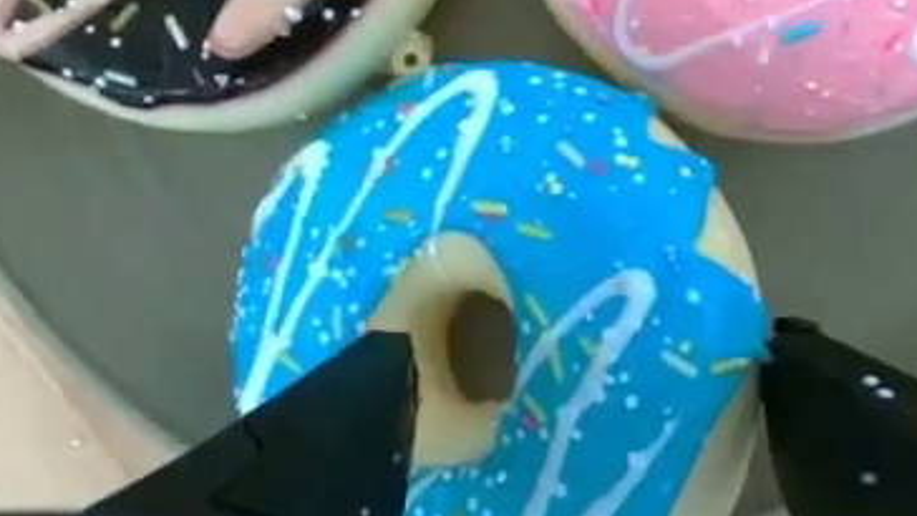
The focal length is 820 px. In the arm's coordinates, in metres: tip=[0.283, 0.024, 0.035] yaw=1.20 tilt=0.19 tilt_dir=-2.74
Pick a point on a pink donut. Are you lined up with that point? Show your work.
Pink donut: pixel (804, 21)
Where the gripper would land: (590, 350)
Offset right in the picture: about 0.026 m
Offset up in the picture: about 0.043 m
Picture right, in the arm's axes = (cos(yaw), sin(yaw)) = (cos(1.20), sin(1.20)) = (0.362, 0.932)
Picture up, in the arm's axes = (-sin(yaw), cos(yaw)) = (-0.932, 0.362)
Move = offset right * picture right + offset up * picture up = 0.026 * (0.362, 0.932) + 0.043 * (-0.932, 0.362) = (-0.031, 0.040) m
Target = tip + move = (0.283, 0.024) + (-0.031, 0.040) = (0.252, 0.064) m
Distance to move = sqrt((-0.031)^2 + 0.040^2) = 0.051 m
Lined up (within 0.02 m)? 0.051 >= 0.02, so no
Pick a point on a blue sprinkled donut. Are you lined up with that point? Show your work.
Blue sprinkled donut: pixel (510, 185)
Where the gripper would land: (590, 350)
Offset right in the picture: about -0.011 m
Offset up in the picture: about 0.022 m
Picture right, in the arm's axes = (cos(yaw), sin(yaw)) = (cos(1.20), sin(1.20)) = (0.362, 0.932)
Picture up, in the arm's axes = (-sin(yaw), cos(yaw)) = (-0.932, 0.362)
Move = offset right * picture right + offset up * picture up = -0.011 * (0.362, 0.932) + 0.022 * (-0.932, 0.362) = (-0.024, -0.002) m
Target = tip + move = (0.283, 0.024) + (-0.024, -0.002) = (0.259, 0.022) m
Distance to move = sqrt((-0.024)^2 + (-0.002)^2) = 0.024 m
Lined up (within 0.02 m)? 0.024 >= 0.02, so no
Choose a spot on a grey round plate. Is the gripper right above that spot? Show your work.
Grey round plate: pixel (107, 205)
Where the gripper would land: (590, 350)
Offset right in the picture: about -0.089 m
Offset up in the picture: about 0.011 m
Picture right, in the arm's axes = (cos(yaw), sin(yaw)) = (cos(1.20), sin(1.20)) = (0.362, 0.932)
Picture up, in the arm's axes = (-sin(yaw), cos(yaw)) = (-0.932, 0.362)
Move = offset right * picture right + offset up * picture up = -0.089 * (0.362, 0.932) + 0.011 * (-0.932, 0.362) = (-0.042, -0.079) m
Target = tip + move = (0.283, 0.024) + (-0.042, -0.079) = (0.241, -0.055) m
Distance to move = sqrt((-0.042)^2 + (-0.079)^2) = 0.089 m
Lined up (within 0.02 m)? 0.089 >= 0.02, so no
